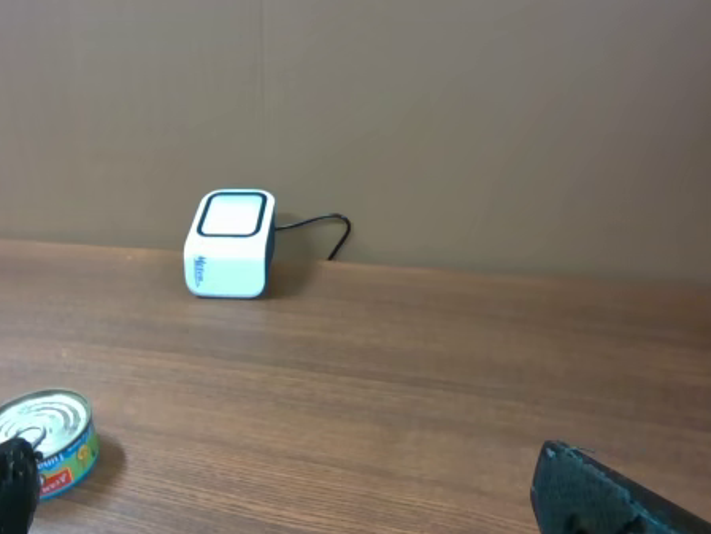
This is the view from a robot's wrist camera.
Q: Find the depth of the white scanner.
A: around 0.548 m
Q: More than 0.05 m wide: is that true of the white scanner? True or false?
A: true
